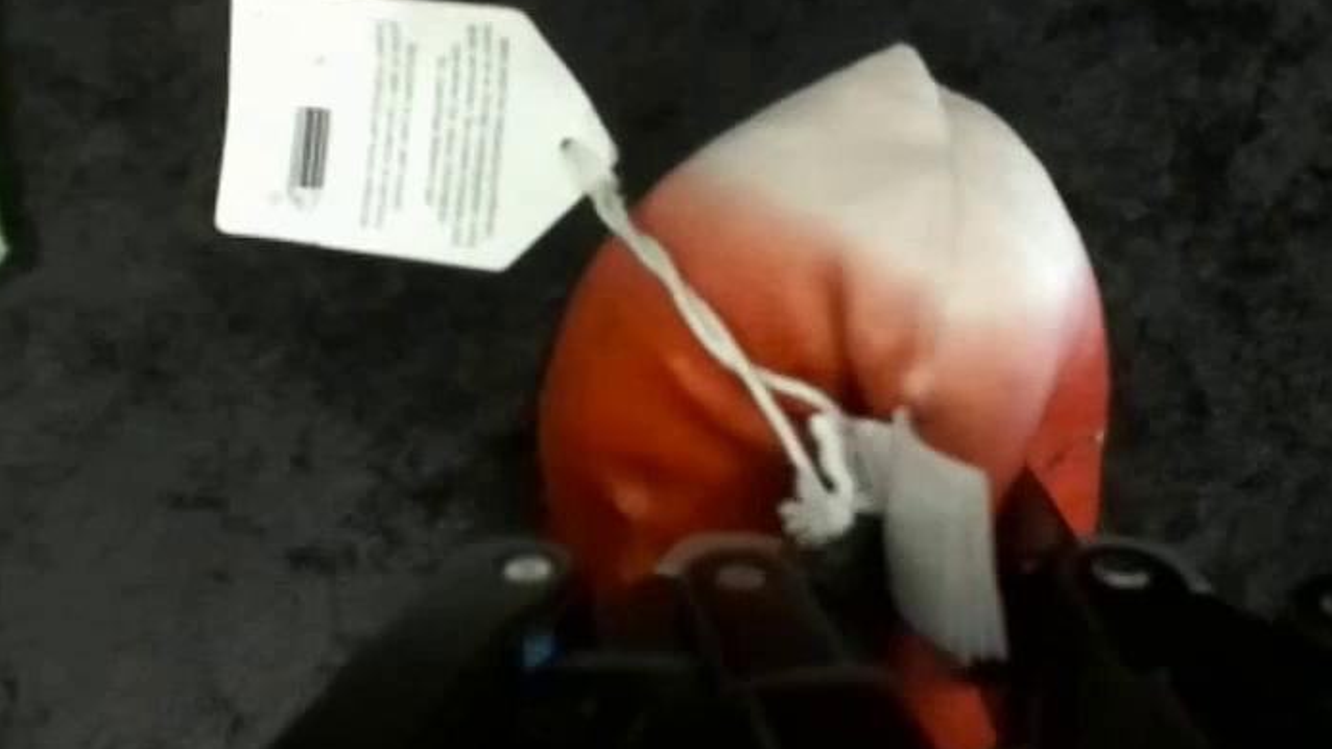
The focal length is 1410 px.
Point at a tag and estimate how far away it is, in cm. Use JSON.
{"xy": [398, 125], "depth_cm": 17.8}
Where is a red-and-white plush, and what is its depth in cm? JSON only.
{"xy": [851, 287], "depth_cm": 14.4}
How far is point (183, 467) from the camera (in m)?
0.197
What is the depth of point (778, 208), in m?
0.149
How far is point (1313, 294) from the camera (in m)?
0.216
